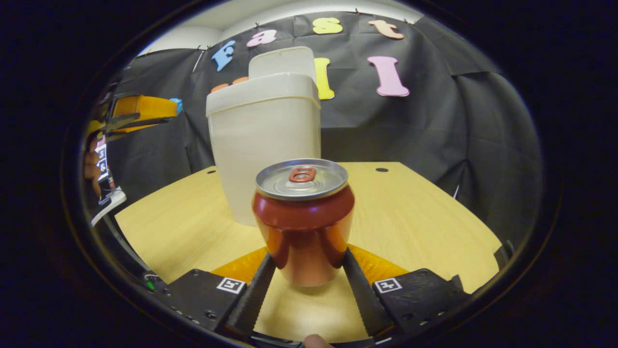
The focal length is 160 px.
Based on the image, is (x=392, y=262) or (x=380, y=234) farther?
(x=380, y=234)

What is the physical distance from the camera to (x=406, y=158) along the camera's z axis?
0.647 m

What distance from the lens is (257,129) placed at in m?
0.211

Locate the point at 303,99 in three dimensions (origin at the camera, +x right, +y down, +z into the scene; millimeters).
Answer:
(-10, -133, 198)

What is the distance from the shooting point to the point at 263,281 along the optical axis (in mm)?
86

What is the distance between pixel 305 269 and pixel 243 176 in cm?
20.4

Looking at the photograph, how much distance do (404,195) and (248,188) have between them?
376 mm

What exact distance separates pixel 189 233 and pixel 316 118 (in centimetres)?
38.8

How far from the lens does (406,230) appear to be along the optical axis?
8.99 inches

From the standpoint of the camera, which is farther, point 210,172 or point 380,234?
point 210,172

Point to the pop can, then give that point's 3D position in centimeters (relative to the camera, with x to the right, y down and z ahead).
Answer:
[302,220], at (-0.4, 2.3, 7.5)

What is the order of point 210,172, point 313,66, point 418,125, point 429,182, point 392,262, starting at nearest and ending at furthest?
point 392,262
point 313,66
point 429,182
point 418,125
point 210,172

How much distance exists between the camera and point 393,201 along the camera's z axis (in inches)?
13.35

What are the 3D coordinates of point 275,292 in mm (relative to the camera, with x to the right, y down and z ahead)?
(-45, 164, 142)

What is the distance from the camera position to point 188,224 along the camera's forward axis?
277 mm

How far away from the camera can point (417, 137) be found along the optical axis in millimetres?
584

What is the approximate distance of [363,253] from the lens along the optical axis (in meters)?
0.115

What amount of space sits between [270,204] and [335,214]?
1.39 inches
